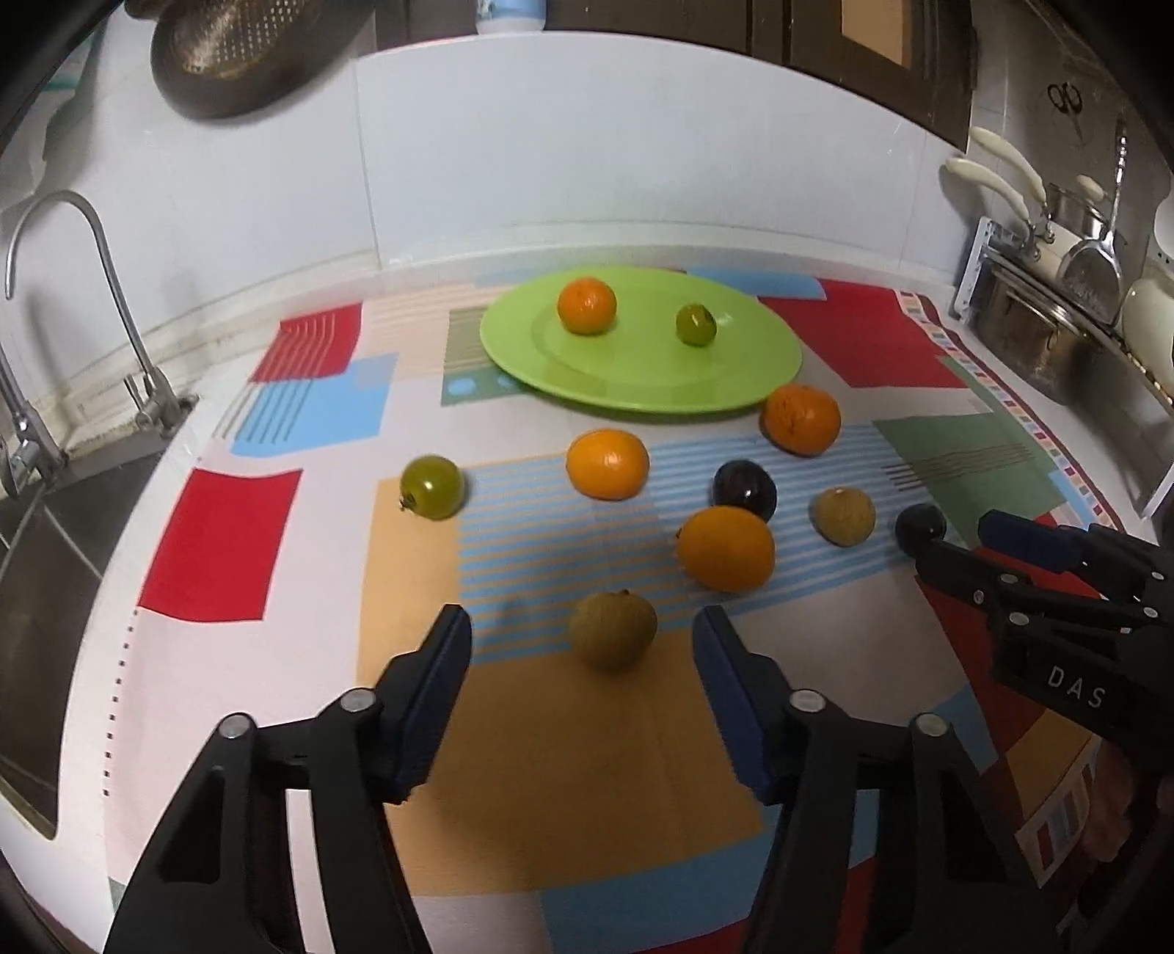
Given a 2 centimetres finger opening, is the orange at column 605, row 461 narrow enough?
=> no
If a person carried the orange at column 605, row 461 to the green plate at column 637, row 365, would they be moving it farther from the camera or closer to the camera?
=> farther
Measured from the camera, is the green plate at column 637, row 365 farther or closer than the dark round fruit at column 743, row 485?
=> farther
